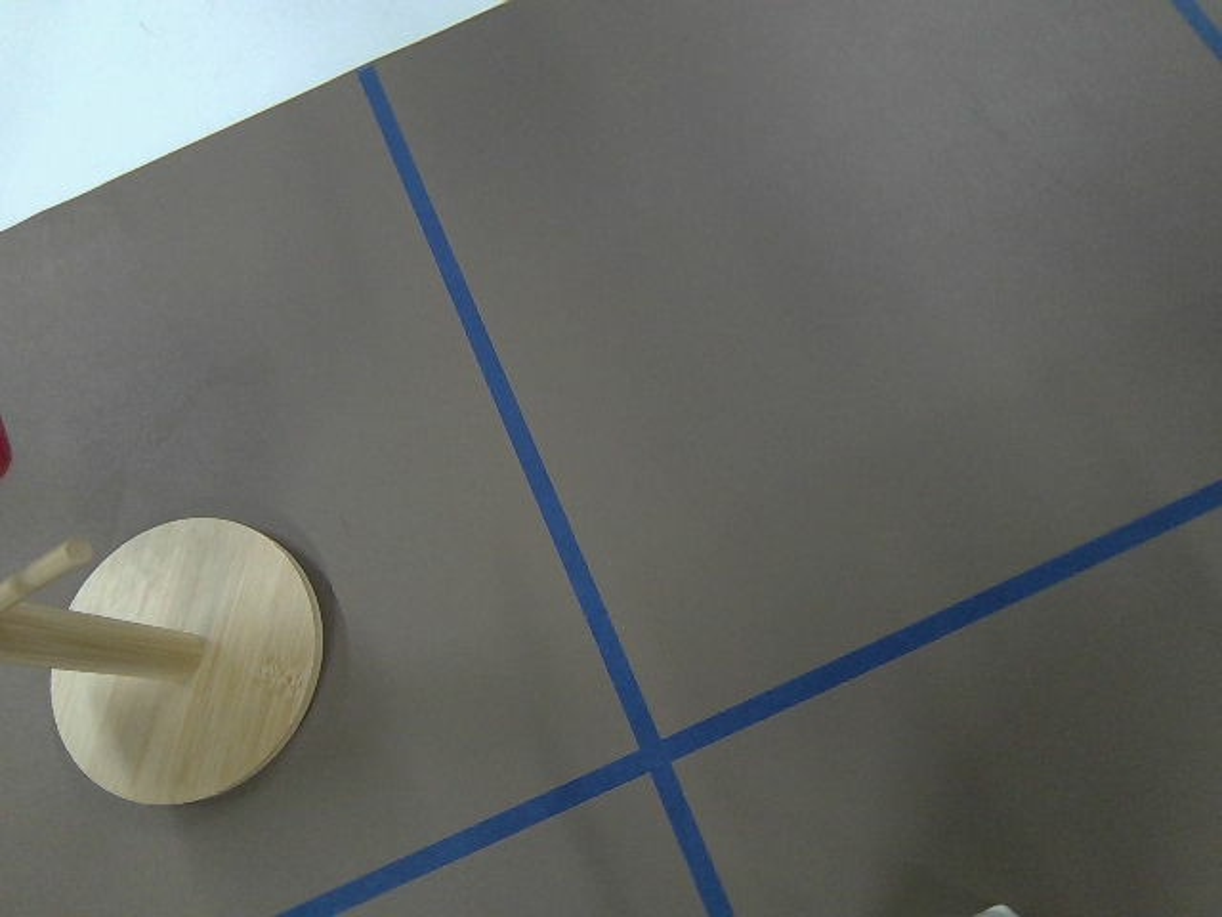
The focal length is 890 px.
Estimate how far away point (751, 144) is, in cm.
46.2
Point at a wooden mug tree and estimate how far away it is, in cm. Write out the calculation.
Pixel: (184, 654)
Opposite edges: (52, 686), (320, 634)
Size in pixels = √((320 − 52)² + (686 − 634)²) = 273 px
Real size ≈ 12.9 cm
Distance from the camera = focal length × real size / size in pixels = 890 × 12.9 / 273 = 42.1 cm
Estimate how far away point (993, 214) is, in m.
0.435
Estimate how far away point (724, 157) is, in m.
0.461
